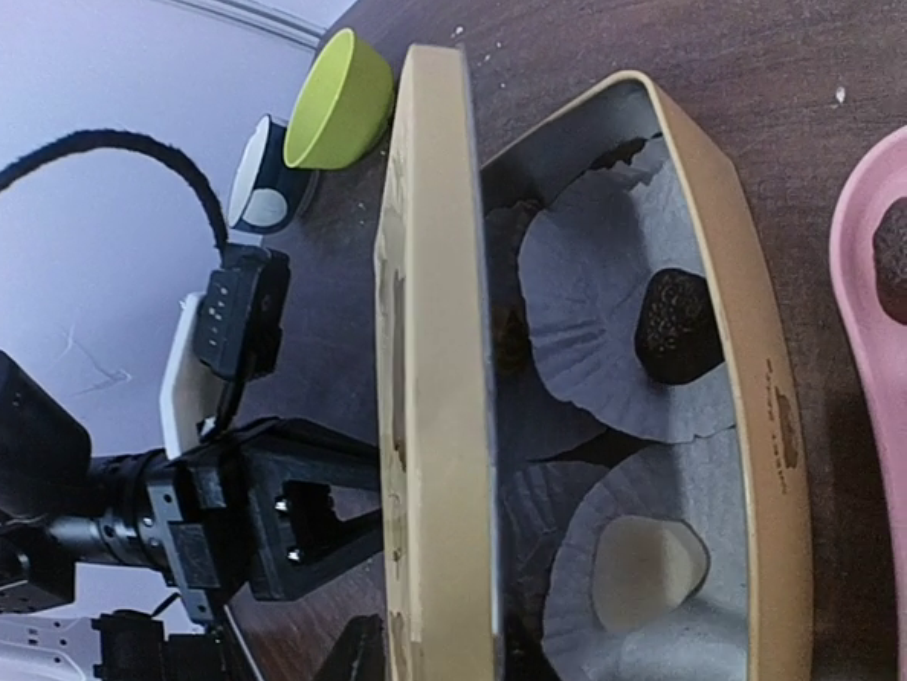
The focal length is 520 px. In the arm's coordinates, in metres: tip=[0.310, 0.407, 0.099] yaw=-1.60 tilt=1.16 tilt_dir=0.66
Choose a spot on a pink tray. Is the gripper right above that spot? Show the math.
Pink tray: pixel (865, 203)
Where the gripper would land: (640, 597)
Gap right in the image ≈ 0.089 m
Gap up in the image ≈ 0.085 m
Image right, in the arm's axes = (cos(yaw), sin(yaw)) = (cos(-1.60), sin(-1.60)) = (-0.029, -1.000)
Image up, in the arm's axes = (-sin(yaw), cos(yaw)) = (1.000, -0.029)
Move = gap right * image right + gap up * image up = 0.089 * (-0.029, -1.000) + 0.085 * (1.000, -0.029) = (0.082, -0.091) m
New position = tip + move = (0.310, 0.407) + (0.082, -0.091) = (0.392, 0.316) m
Distance to move = sqrt(0.082^2 + (-0.091)^2) = 0.122 m
Lined up (within 0.02 m)? 0.122 >= 0.02, so no
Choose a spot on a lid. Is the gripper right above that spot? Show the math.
Lid: pixel (429, 264)
Where the gripper would land: (640, 597)
Gap right in the image ≈ 0.031 m (measured in the arm's xy plane; from this camera angle, the point appears left of the landing spot)
Gap up in the image ≈ 0.059 m
Image right, in the arm's axes = (cos(yaw), sin(yaw)) = (cos(-1.60), sin(-1.60)) = (-0.029, -1.000)
Image up, in the arm's axes = (-sin(yaw), cos(yaw)) = (1.000, -0.029)
Move = gap right * image right + gap up * image up = 0.031 * (-0.029, -1.000) + 0.059 * (1.000, -0.029) = (0.058, -0.033) m
New position = tip + move = (0.310, 0.407) + (0.058, -0.033) = (0.368, 0.374) m
Distance to move = sqrt(0.058^2 + (-0.033)^2) = 0.067 m
Lined up (within 0.02 m)? 0.067 >= 0.02, so no
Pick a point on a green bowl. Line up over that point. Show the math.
Green bowl: pixel (342, 112)
Where the gripper would land: (640, 597)
Gap right in the image ≈ -0.129 m
Gap up in the image ≈ 0.279 m
Image right, in the arm's axes = (cos(yaw), sin(yaw)) = (cos(-1.60), sin(-1.60)) = (-0.029, -1.000)
Image up, in the arm's axes = (-sin(yaw), cos(yaw)) = (1.000, -0.029)
Move = gap right * image right + gap up * image up = -0.129 * (-0.029, -1.000) + 0.279 * (1.000, -0.029) = (0.283, 0.121) m
New position = tip + move = (0.310, 0.407) + (0.283, 0.121) = (0.593, 0.528) m
Distance to move = sqrt(0.283^2 + 0.121^2) = 0.308 m
Lined up to begin with (within 0.02 m)? 0.308 >= 0.02, so no
